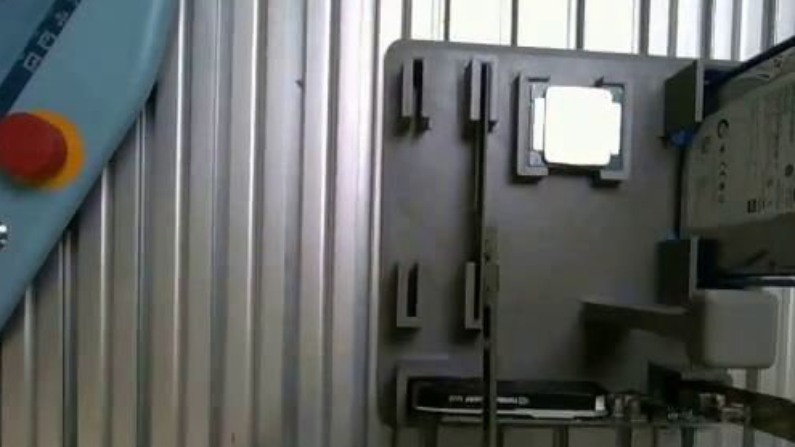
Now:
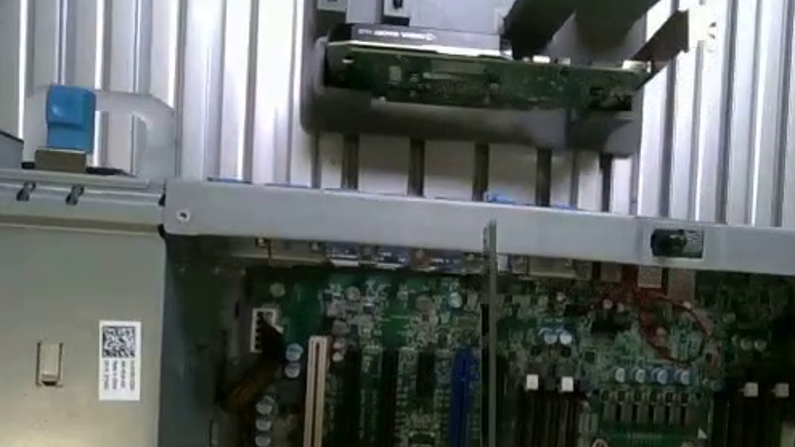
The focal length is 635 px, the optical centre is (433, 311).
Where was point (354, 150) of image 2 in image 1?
[432, 439]
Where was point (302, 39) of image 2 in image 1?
[378, 335]
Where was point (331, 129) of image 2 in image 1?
[410, 425]
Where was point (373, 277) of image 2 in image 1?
out of view
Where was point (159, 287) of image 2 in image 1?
out of view
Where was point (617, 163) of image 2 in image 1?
[699, 435]
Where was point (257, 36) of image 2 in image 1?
[333, 334]
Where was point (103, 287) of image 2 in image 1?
out of view
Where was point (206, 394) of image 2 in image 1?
out of view
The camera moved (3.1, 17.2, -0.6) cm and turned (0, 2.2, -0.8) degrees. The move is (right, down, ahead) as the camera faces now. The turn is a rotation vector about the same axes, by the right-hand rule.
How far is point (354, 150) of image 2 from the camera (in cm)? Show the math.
Same point in image 1: (432, 439)
Lens distortion: small
Without the rotation = (432, 439) rotated by (0, -2.2, 0.8) degrees = (406, 439)
Parallax in y = 439 - 150 = 289 px
Pixels from centre = 439 - 311 = 128 px
Depth = (focal length * move down - pixels from centre * move ahead) / parallax = (635 * 17.2 - 128 * (-0.6)) / 289 = (10922 - (-76.8)) / 289 = 10998.8 / 289 = 38.1 cm
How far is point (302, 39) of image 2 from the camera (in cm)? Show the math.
Same point in image 1: (378, 335)
Lens distortion: small
Without the rotation = (378, 335) rotated by (0, -2.2, 0.8) degrees = (353, 334)
Parallax in y = 334 - 39 = 295 px
Pixels from centre = 334 - 311 = 23 px
Depth = (focal length * move down - pixels from centre * move ahead) / parallax = (635 * 17.2 - 23 * (-0.6)) / 295 = (10922 - (-13.8)) / 295 = 10935.8 / 295 = 37.1 cm
